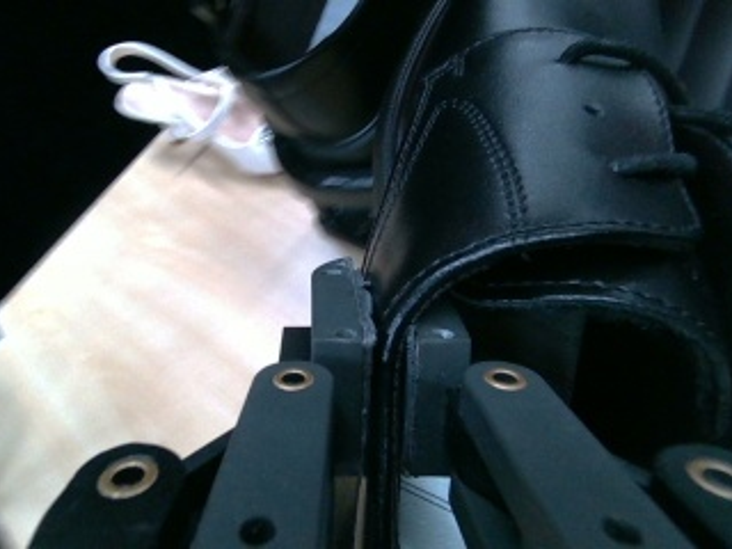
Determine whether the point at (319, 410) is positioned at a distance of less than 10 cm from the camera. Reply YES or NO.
YES
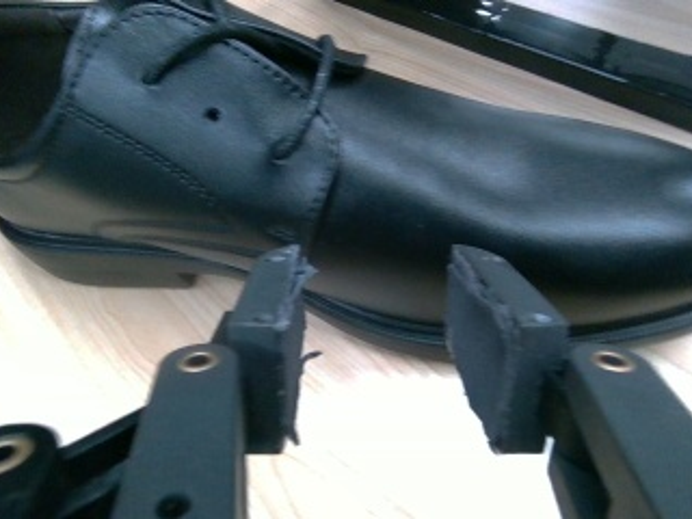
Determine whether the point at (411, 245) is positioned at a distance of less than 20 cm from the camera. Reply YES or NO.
YES
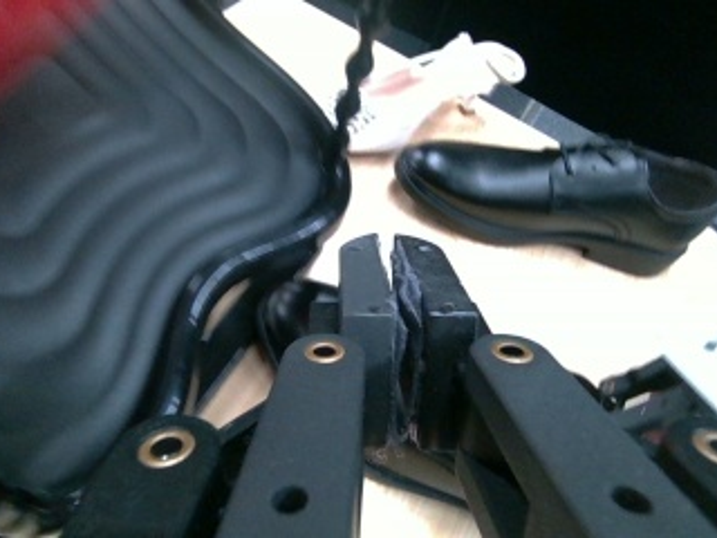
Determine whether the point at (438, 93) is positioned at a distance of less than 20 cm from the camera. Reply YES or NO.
NO
